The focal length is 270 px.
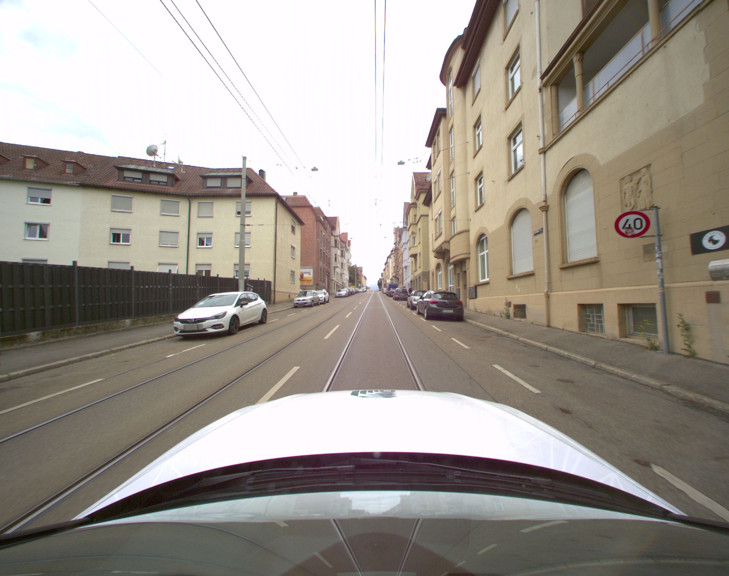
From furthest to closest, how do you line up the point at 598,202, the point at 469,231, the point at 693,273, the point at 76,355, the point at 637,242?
the point at 469,231 → the point at 598,202 → the point at 76,355 → the point at 637,242 → the point at 693,273

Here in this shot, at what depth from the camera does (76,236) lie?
22202mm

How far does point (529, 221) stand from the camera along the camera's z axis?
10.9 m

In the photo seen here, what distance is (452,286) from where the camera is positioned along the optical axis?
73.1 feet

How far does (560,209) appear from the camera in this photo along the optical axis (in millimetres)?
8878

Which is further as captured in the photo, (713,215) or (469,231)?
(469,231)

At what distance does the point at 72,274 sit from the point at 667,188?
15399 millimetres

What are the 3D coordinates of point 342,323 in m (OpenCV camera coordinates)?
(-1.21, 1.60, 11.99)

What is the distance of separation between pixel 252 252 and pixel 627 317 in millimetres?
24636

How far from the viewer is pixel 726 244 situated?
4.60 meters

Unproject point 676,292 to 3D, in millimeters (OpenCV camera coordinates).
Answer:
(6031, 113, 5356)

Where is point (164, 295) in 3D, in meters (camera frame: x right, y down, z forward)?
(-8.82, 0.40, 11.73)

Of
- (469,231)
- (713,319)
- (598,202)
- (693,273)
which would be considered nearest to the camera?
(713,319)

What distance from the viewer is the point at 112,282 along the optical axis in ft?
31.2

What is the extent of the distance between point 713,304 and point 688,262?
2.93 feet

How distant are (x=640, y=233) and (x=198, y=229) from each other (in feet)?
93.8

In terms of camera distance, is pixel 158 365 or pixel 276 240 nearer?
pixel 158 365

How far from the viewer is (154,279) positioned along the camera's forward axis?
11320 mm

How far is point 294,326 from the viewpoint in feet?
36.4

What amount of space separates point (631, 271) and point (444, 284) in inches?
672

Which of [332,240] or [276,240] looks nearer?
[276,240]

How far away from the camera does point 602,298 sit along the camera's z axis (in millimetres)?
7109

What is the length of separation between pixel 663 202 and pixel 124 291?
621 inches
